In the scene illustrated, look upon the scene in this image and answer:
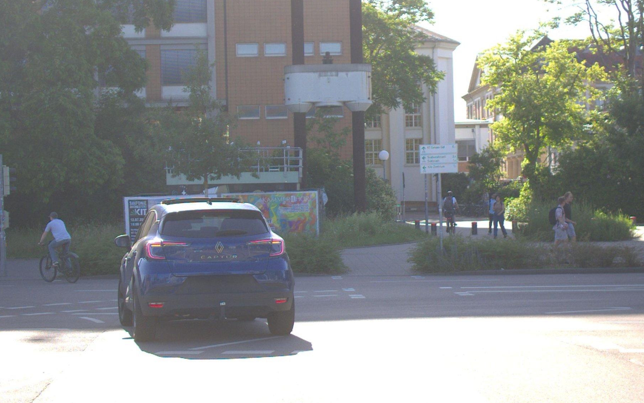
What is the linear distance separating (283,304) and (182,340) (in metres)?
1.41

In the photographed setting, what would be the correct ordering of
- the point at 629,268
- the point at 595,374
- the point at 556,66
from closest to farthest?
1. the point at 595,374
2. the point at 629,268
3. the point at 556,66

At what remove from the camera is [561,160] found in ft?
236

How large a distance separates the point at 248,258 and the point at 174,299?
35.2 inches

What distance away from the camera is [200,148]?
109 ft

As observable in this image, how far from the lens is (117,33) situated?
46052mm

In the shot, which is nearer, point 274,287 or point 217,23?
point 274,287

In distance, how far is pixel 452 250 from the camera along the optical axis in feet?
105

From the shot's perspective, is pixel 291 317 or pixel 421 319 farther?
pixel 421 319

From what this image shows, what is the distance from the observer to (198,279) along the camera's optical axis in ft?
42.4

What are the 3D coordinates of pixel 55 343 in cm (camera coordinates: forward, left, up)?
(1377, 299, -159)

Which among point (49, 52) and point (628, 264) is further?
point (49, 52)

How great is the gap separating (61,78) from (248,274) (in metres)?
33.8

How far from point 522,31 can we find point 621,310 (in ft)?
184

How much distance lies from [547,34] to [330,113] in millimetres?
11794

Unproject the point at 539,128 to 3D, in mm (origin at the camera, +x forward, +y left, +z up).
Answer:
(68099, -12116, 4018)

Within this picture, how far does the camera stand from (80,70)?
149 feet

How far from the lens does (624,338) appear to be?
1287 cm

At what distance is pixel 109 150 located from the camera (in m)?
45.5

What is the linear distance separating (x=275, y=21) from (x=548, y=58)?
16986 mm

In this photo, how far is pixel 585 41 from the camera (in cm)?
6482

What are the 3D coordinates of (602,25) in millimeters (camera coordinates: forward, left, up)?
(63632, -14567, 9087)

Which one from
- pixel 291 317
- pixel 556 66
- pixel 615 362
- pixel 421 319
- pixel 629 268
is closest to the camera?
pixel 615 362
